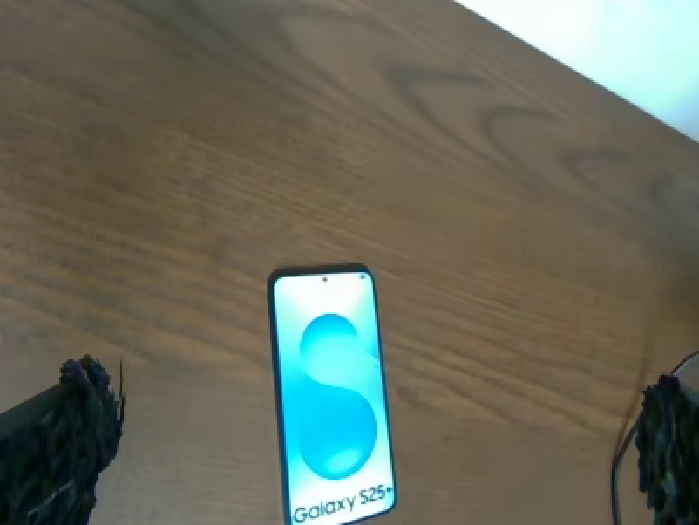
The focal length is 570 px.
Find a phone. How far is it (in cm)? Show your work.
Position in the image: (330, 377)
Opposite edges: (276, 399), (386, 390)
Apparent span = √((386 − 276)² + (399 − 390)²) = 110 px
True span ≈ 7.5 cm
Depth = focal length × true span / apparent span = 570 × 7.5 / 110 = 38.9 cm
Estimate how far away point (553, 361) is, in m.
0.482
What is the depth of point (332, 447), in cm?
35.6
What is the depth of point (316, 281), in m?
0.375
